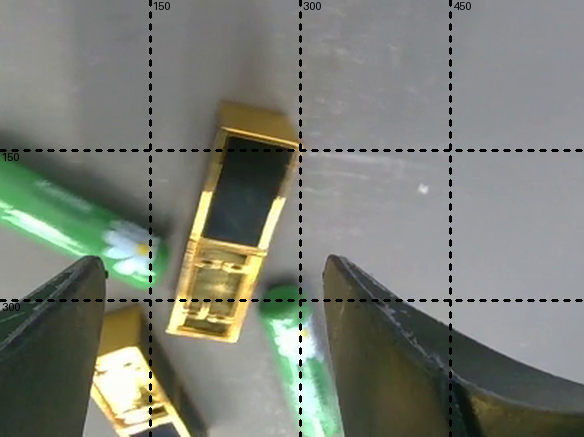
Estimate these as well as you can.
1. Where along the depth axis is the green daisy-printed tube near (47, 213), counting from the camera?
6.4 in
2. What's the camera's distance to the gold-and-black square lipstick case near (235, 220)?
6.6 in
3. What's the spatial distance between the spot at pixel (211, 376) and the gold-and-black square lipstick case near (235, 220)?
3.5 in
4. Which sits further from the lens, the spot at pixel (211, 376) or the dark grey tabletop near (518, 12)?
The spot at pixel (211, 376)
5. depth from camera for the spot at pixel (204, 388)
9.2 in
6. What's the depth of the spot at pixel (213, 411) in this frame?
9.5 in
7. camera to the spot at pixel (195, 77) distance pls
6.6 in
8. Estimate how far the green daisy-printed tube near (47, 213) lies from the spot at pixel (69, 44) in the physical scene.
2.0 in
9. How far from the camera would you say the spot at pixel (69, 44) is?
6.1 in
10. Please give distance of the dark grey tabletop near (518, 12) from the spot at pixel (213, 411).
7.4 in
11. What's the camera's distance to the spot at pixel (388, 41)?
6.7 in
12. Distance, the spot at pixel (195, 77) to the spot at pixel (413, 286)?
4.5 in
